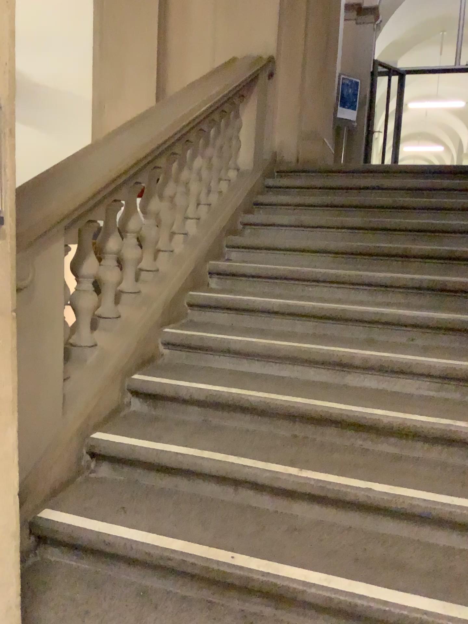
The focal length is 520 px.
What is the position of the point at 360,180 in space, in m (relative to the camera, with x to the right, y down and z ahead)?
(0.99, -1.02, 4.10)

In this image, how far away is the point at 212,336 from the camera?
2.57 m

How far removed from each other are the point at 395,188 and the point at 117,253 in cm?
236

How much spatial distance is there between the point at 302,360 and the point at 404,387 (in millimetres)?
475

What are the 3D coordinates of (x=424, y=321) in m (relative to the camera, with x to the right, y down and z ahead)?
(0.92, 0.06, 2.53)

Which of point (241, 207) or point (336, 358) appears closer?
point (336, 358)

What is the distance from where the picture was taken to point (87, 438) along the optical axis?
6.63ft

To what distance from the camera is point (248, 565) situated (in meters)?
1.54

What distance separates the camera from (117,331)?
239 centimetres

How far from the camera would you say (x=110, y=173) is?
2104 mm

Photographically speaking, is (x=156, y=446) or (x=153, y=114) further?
(x=153, y=114)

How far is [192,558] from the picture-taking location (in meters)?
1.58

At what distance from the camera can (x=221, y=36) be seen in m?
4.43

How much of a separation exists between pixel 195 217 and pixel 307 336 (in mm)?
1184

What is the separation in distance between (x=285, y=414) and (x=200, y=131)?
1.87 m

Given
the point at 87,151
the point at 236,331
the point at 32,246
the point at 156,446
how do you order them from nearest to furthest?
1. the point at 32,246
2. the point at 156,446
3. the point at 87,151
4. the point at 236,331

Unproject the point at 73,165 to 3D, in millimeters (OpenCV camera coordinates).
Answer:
(-694, -619, 2223)

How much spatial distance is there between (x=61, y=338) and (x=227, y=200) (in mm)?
2112

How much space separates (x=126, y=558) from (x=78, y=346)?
0.92 metres

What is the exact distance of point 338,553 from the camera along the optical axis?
5.27 feet

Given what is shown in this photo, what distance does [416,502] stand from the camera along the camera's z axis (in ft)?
5.51

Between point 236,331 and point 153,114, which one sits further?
point 153,114

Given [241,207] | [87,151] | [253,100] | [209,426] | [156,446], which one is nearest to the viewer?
[156,446]
